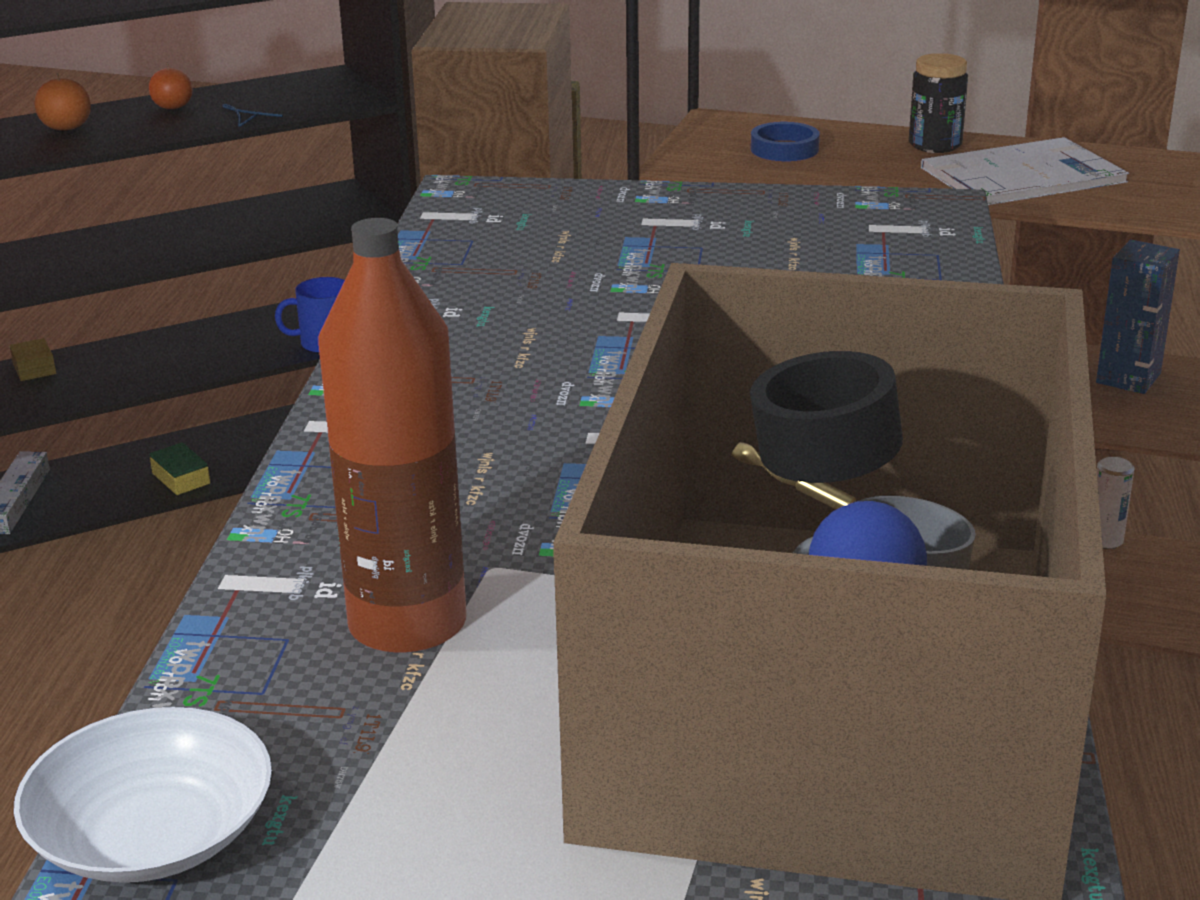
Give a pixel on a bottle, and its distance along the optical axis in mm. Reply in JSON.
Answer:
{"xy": [393, 451], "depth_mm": 1200}

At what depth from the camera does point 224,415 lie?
310.7cm

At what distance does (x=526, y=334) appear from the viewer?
68.58 inches

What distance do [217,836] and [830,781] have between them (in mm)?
381

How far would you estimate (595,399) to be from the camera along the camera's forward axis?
162.0cm

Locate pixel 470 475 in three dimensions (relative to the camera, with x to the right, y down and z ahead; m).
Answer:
(-0.110, 0.022, 1.503)

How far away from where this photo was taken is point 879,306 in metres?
1.306

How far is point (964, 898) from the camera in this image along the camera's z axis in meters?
1.055

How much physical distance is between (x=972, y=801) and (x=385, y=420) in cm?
45.2

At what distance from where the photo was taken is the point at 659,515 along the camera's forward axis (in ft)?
4.262

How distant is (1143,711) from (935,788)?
1.423 m

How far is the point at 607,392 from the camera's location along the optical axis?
1631mm

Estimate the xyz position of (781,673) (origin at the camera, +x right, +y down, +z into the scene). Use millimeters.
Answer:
(103, 127, 1006)

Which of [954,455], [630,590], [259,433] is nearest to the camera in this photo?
[630,590]

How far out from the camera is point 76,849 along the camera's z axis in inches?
43.06

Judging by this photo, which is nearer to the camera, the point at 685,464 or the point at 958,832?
the point at 958,832

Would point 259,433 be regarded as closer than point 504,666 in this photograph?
No

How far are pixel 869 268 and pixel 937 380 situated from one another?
0.562 meters
